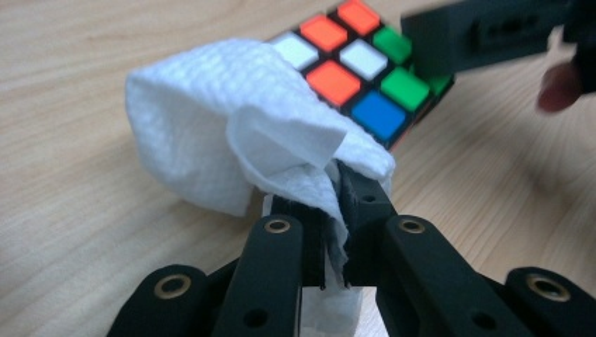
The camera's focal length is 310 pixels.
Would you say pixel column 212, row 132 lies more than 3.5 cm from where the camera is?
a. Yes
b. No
a
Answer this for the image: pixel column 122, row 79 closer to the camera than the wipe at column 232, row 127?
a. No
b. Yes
a
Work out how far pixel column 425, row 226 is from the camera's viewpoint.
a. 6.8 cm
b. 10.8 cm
a
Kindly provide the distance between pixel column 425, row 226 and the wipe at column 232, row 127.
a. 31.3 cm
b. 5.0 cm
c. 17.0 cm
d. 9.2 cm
b
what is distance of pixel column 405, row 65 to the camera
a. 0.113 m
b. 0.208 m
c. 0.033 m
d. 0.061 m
a
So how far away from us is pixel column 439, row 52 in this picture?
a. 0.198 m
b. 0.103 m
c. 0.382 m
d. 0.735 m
b
